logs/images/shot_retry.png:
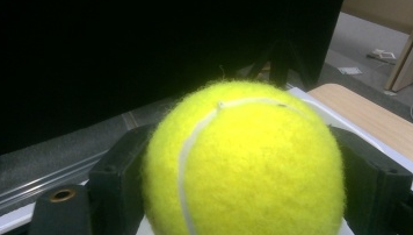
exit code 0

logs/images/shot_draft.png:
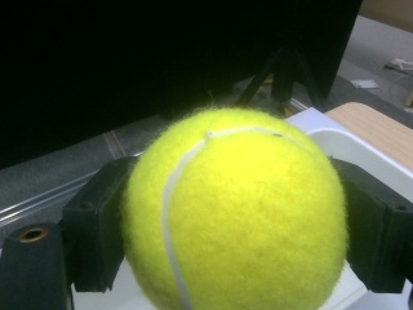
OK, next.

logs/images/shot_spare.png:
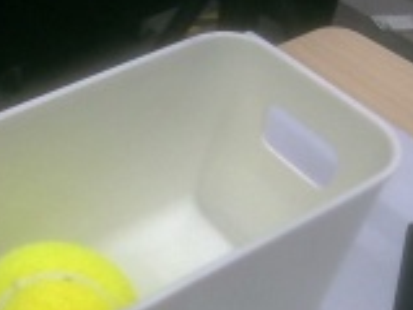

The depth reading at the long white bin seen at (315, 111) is twenty-three centimetres.
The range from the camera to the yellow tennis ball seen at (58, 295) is eighteen centimetres.
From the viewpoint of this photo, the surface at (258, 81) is twenty-five centimetres away.
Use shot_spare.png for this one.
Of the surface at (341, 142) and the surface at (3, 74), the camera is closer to the surface at (341, 142).
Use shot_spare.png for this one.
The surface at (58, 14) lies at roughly one hundred twenty-four centimetres from the camera.
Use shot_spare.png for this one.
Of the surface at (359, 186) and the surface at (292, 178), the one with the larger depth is the surface at (292, 178).
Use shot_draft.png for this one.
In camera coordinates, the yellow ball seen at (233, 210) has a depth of six centimetres.
